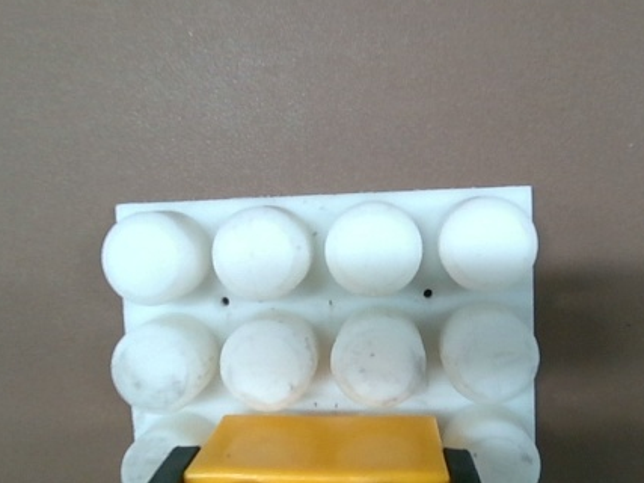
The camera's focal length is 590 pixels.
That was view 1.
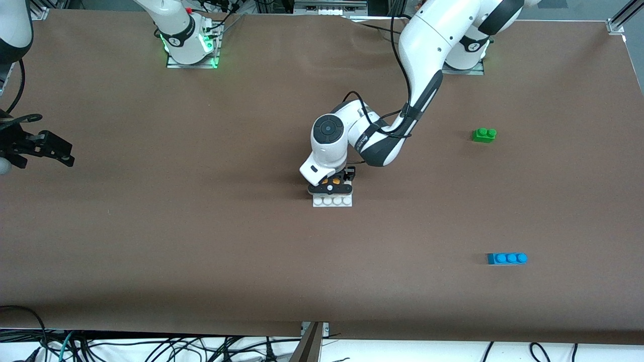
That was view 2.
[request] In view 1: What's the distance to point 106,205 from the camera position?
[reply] 192 mm
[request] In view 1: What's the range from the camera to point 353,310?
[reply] 178 mm
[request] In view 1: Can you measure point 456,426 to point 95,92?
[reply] 152 mm
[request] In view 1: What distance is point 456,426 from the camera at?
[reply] 171 mm
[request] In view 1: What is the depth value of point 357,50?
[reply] 180 mm
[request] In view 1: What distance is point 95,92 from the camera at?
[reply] 189 mm
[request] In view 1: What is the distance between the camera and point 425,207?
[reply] 177 mm
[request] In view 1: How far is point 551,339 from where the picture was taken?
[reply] 181 mm
